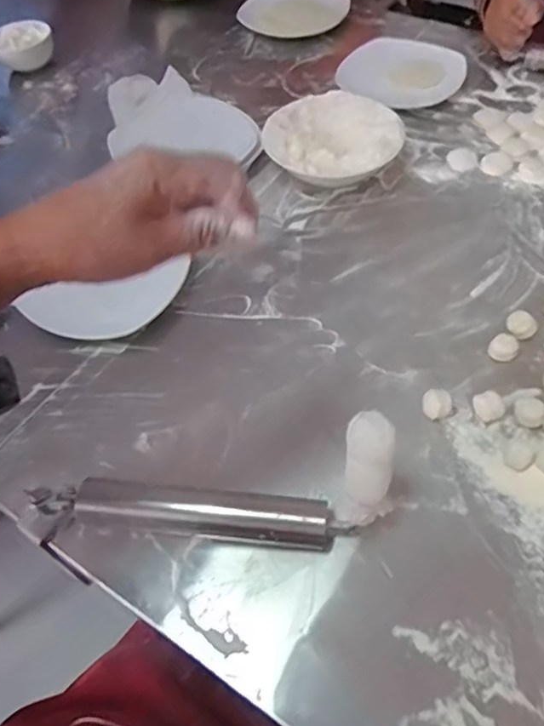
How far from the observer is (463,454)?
0.538m

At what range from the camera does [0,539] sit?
1.106 meters

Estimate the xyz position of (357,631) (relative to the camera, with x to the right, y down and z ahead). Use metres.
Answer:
(0.064, 0.200, 0.465)

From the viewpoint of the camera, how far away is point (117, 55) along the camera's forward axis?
92.3cm

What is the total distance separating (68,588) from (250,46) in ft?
3.128

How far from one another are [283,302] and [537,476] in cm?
29.8

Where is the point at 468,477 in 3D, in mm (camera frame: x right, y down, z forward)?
(170, 99, 525)

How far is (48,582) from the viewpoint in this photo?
3.527 feet

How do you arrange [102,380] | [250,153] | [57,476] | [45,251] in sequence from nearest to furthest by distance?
1. [45,251]
2. [57,476]
3. [102,380]
4. [250,153]

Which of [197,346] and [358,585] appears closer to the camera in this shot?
[358,585]

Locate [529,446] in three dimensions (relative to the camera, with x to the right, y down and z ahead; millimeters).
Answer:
(220, 71, 519)

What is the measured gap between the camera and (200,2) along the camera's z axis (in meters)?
1.028

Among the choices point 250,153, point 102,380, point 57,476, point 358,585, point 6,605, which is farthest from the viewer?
point 6,605

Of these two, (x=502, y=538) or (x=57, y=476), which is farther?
(x=57, y=476)

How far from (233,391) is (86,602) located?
67.2 cm

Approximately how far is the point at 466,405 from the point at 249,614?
267 mm

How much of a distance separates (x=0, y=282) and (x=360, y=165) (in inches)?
19.44

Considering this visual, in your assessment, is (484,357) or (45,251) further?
(484,357)

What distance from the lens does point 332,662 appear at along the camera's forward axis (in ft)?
1.493

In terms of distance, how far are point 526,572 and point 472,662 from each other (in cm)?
8.2

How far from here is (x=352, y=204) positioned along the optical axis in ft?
2.386

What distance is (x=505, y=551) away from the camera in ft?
1.606

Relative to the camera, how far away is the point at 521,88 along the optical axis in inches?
33.20
